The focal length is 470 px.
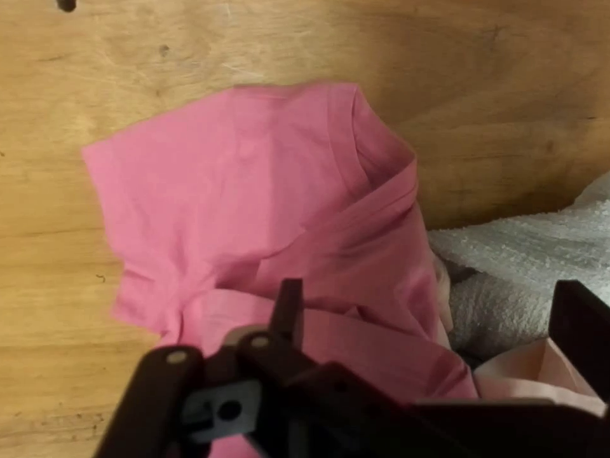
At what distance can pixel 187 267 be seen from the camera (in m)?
0.255

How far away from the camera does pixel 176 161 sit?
24.7cm

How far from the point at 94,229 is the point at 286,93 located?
12.8 cm

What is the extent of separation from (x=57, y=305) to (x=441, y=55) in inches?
9.83

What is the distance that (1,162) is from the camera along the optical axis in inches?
10.04

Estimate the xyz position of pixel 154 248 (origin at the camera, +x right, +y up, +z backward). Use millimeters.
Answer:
(-80, -10, -256)

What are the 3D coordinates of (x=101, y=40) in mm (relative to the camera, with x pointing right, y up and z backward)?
(-99, 92, -236)

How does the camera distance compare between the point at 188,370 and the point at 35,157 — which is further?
the point at 35,157

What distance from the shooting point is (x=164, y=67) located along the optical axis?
238 millimetres

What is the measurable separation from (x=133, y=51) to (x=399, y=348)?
0.621 ft

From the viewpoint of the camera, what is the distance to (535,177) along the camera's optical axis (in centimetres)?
24.5

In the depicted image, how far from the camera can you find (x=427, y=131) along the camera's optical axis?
0.241m

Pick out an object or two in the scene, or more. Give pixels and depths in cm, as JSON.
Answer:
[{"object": "peach folds", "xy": [520, 362], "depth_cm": 22.1}]

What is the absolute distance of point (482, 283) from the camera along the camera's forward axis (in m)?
0.234

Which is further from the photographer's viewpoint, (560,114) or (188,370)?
(560,114)

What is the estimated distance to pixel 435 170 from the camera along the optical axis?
0.807ft

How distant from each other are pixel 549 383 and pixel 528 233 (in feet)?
0.230

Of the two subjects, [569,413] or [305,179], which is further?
[305,179]
